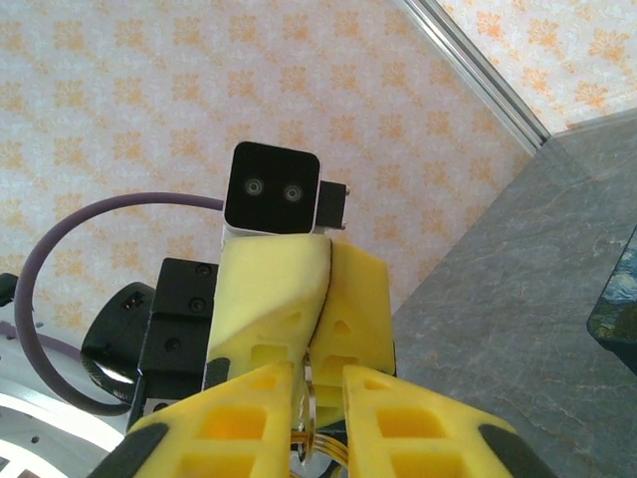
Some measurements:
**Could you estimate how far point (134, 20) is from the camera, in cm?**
64.9 centimeters

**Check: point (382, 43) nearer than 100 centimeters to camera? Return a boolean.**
true

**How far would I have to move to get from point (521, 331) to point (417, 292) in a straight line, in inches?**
10.0 inches

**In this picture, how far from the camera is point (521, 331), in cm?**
41.3 centimeters

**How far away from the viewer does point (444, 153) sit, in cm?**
74.8 centimeters

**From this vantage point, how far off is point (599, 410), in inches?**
11.5 inches

